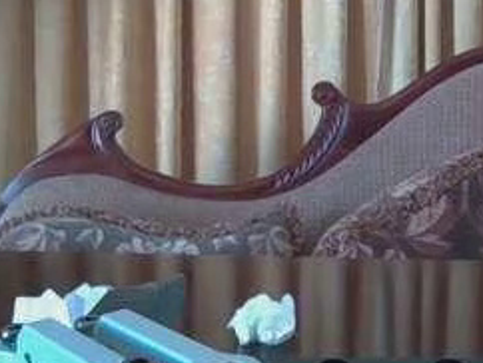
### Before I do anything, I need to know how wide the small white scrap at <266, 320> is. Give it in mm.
44 mm.

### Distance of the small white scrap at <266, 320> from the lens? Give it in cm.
53.5 cm.

